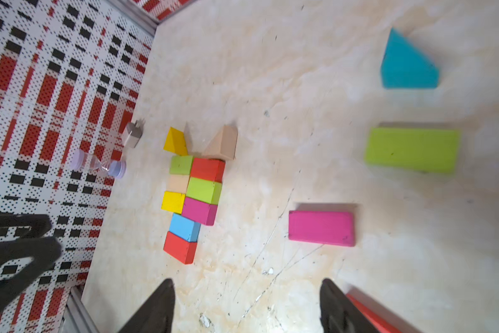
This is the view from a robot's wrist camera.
In this photo, of the loose magenta brick near (321, 228) and the lime brick near (413, 149), the one closer to the camera is the lime brick.
In camera coordinates, the teal wedge has a depth of seventeen centimetres.
Measured along its longest side, the loose magenta brick near (321, 228) is about six centimetres.
The loose red brick near (392, 327) sits sixteen centimetres from the camera.
